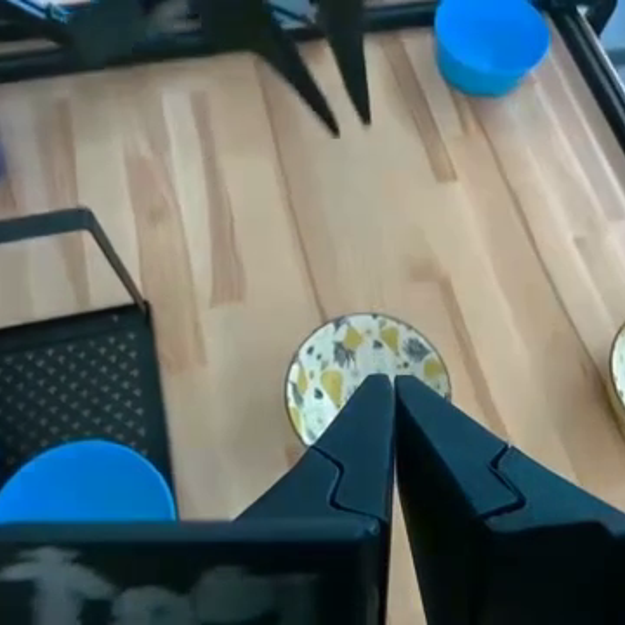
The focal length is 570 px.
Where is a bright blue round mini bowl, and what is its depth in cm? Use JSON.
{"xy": [490, 33], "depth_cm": 61.4}
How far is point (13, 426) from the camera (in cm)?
43.0
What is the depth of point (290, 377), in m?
0.41
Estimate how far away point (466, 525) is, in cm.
6.6
